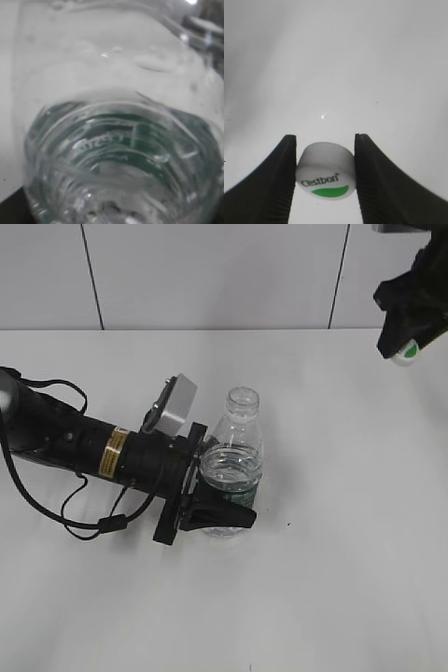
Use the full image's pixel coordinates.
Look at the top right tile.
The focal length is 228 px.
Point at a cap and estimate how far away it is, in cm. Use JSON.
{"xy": [326, 170], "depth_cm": 10.2}
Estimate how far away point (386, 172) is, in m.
0.082
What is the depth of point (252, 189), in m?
0.072
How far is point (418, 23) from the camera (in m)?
0.242
